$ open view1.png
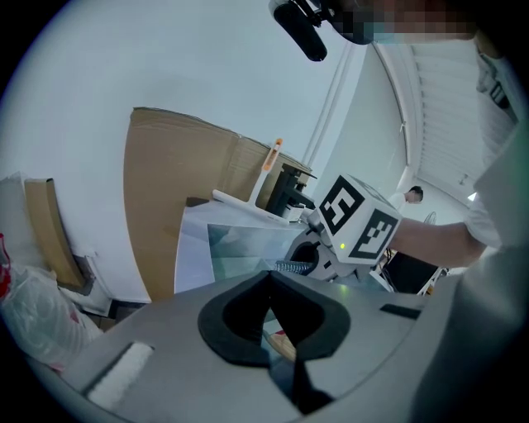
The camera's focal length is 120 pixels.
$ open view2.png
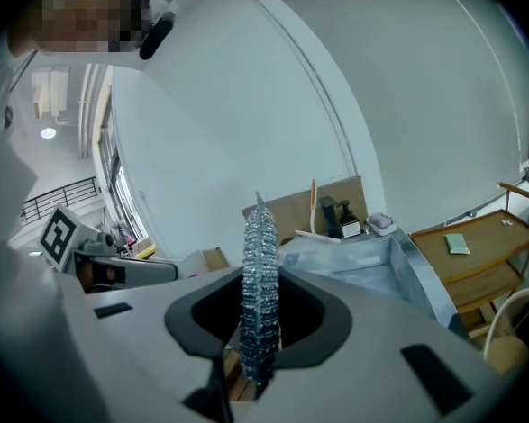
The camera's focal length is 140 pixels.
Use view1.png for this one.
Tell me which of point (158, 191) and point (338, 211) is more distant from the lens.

Point (158, 191).

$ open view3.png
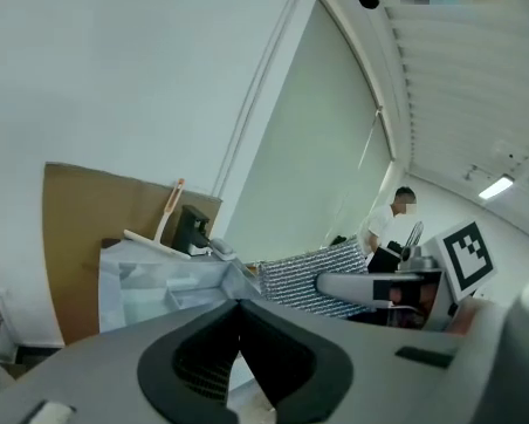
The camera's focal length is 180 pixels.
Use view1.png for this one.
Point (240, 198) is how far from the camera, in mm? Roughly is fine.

413 millimeters.

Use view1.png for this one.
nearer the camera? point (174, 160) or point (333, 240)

Point (333, 240).

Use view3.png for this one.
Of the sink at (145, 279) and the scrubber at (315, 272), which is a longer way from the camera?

The sink.

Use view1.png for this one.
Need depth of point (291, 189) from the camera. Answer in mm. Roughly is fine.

334 millimeters.

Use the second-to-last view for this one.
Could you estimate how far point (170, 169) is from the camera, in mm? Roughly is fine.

922 millimeters.

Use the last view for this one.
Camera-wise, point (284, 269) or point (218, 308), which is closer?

Point (218, 308).

